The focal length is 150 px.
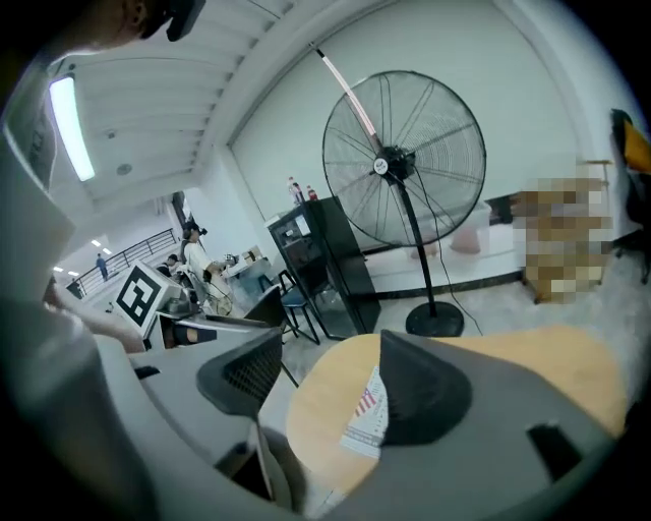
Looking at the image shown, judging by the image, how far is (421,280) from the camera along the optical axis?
110.4cm

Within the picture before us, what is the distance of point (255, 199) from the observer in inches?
76.21

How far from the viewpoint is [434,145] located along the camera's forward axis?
1.345 ft

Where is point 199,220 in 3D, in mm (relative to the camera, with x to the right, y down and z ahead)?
(-2788, -806, 2820)

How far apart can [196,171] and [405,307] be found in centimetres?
359.0

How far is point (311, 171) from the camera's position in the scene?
136.8cm

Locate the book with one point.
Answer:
[366,418]

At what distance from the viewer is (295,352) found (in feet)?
3.910

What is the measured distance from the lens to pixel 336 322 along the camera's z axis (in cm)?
106.1

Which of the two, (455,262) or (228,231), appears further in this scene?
(228,231)

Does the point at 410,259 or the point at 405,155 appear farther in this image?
the point at 410,259

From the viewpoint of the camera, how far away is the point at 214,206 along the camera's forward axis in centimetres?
220.8

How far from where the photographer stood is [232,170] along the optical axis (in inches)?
68.88

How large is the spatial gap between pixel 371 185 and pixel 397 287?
3.001 ft

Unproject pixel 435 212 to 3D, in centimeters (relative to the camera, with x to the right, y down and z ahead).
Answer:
(45.2, -18.2, 53.9)

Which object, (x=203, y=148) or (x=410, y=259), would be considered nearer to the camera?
(x=410, y=259)

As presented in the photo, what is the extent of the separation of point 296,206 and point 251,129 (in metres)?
1.544

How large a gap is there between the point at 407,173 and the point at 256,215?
1.905 meters
